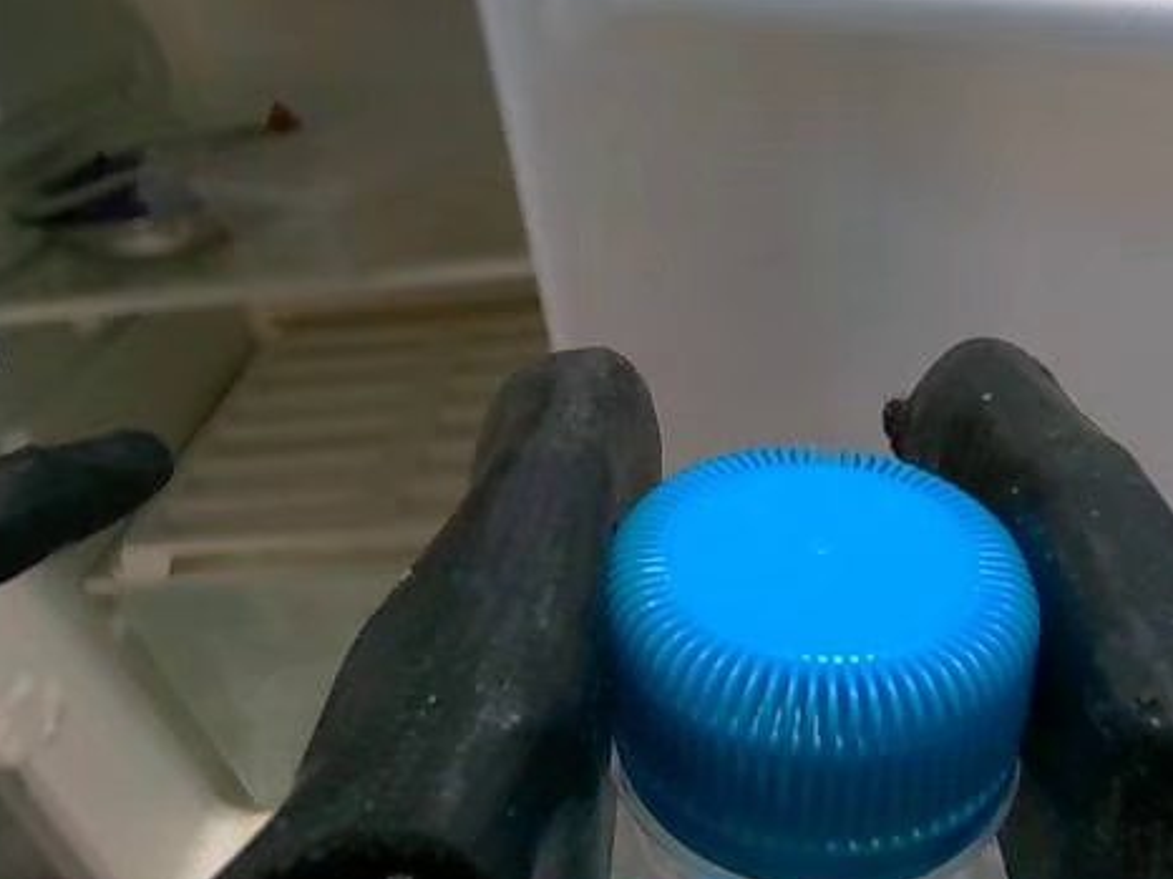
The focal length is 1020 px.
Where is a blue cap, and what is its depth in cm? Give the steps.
Position in the image: (821, 615)
Opposite edges: (615, 669), (1030, 669)
Size in the image = 1030 - 615 = 415 px
True size ≈ 2.6 cm
Depth = focal length * true size / size in the image = 1020 * 2.6 / 415 = 6.4 cm
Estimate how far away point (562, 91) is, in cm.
20.9
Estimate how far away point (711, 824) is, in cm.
6.3
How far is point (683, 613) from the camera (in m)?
0.064
